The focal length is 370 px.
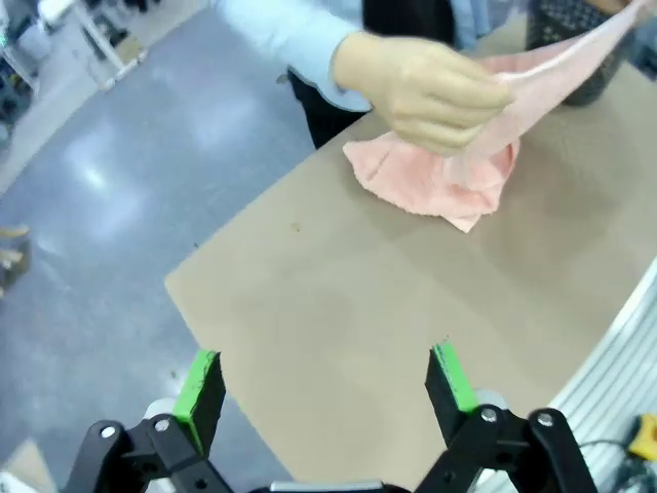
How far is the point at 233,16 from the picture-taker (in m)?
0.411

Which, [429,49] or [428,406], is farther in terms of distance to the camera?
[428,406]

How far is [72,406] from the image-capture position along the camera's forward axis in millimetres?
1510

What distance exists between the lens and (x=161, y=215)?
1.825 meters

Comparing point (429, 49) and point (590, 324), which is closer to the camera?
point (429, 49)

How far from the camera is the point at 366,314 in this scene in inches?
22.04

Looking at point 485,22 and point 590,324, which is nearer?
point 590,324

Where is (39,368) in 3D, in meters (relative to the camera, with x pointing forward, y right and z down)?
(1.637, -1.691, 0.679)

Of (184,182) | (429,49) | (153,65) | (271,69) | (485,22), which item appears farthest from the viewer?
(153,65)

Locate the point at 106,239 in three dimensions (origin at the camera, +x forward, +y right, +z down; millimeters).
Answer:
(1852, -1255, -71)

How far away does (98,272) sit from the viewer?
177.9 centimetres

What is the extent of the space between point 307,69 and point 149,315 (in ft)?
5.186

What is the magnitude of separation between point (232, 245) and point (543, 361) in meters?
0.550

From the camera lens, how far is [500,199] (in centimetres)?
58.6

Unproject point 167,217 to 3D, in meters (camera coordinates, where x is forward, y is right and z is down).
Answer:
(1.810, -0.831, -0.183)

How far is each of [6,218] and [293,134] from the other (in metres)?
2.483

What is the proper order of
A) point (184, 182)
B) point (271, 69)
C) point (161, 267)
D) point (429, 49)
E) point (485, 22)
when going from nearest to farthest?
point (429, 49), point (485, 22), point (161, 267), point (184, 182), point (271, 69)

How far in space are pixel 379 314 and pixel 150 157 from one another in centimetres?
195.9

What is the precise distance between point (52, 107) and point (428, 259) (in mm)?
3668

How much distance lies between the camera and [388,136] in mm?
667

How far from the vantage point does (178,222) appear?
1788 millimetres

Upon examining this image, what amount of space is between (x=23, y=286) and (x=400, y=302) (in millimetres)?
2550

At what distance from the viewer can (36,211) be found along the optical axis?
2117 mm
